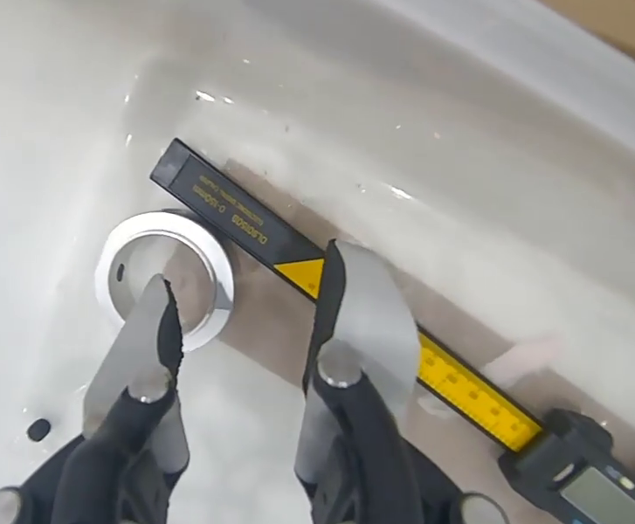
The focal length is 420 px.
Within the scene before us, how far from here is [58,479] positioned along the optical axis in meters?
0.066

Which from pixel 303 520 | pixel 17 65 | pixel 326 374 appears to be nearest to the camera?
pixel 326 374

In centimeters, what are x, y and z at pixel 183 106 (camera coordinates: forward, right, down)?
(13.5, -4.4, -5.2)

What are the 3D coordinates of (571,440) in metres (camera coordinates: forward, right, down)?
(0.148, 0.085, 0.060)

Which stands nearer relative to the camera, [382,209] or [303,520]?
[382,209]

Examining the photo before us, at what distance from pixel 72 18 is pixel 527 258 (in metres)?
0.172

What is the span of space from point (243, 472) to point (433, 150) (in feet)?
0.463

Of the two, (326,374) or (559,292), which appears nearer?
(326,374)

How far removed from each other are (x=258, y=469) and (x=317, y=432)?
10.0cm

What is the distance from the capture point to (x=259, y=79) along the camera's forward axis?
0.135 m

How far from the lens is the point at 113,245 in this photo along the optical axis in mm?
129

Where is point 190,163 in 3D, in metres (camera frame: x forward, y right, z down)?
(0.132, -0.040, -0.032)

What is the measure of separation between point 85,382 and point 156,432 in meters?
0.099

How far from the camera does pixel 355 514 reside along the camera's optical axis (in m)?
0.065

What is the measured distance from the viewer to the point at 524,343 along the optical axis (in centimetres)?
15.8

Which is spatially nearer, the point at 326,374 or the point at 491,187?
the point at 326,374

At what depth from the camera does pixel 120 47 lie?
132 millimetres

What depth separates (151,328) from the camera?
0.098m

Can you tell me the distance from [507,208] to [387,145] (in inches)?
1.75

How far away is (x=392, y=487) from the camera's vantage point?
69 mm

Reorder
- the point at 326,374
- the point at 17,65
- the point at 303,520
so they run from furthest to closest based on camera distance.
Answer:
the point at 303,520 > the point at 17,65 > the point at 326,374

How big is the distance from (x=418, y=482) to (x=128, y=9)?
0.155 metres

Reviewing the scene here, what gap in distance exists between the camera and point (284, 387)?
0.158m
